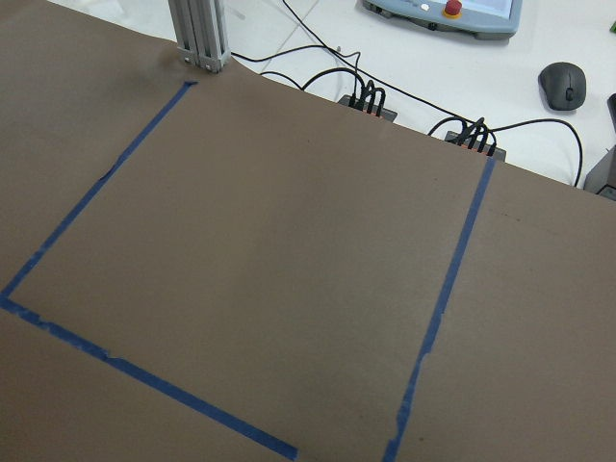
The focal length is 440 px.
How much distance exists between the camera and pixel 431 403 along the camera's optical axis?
401 millimetres

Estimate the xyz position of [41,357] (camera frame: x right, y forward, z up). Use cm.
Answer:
(-24.4, 40.6, -11.7)

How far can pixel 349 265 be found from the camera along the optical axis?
469 millimetres

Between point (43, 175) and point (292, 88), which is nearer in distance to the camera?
point (43, 175)

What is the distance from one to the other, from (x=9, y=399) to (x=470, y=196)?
1.661 ft

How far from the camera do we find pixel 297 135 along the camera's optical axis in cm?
55.9

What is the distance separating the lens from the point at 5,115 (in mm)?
555

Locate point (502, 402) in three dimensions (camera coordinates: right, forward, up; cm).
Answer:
(17.6, 40.5, -15.8)

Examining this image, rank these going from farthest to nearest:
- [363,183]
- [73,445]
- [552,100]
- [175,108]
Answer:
[552,100] > [175,108] > [363,183] > [73,445]

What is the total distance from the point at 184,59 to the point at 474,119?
46.0 centimetres

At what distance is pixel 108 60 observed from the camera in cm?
61.5

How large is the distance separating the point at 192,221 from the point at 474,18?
0.664 m

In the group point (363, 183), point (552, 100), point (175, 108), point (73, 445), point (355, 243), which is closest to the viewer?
point (73, 445)

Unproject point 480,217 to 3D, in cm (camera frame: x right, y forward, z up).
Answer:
(19.6, 50.8, 1.4)

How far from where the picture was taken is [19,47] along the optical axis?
621 mm

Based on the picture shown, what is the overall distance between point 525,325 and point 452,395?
107 mm

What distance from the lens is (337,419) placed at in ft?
1.283

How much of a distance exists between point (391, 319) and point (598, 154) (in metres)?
0.500

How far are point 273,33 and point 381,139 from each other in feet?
1.296

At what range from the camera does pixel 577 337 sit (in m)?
0.440

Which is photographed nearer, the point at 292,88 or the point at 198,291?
the point at 198,291

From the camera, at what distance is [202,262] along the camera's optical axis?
1.520ft

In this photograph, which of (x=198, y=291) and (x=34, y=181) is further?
(x=34, y=181)
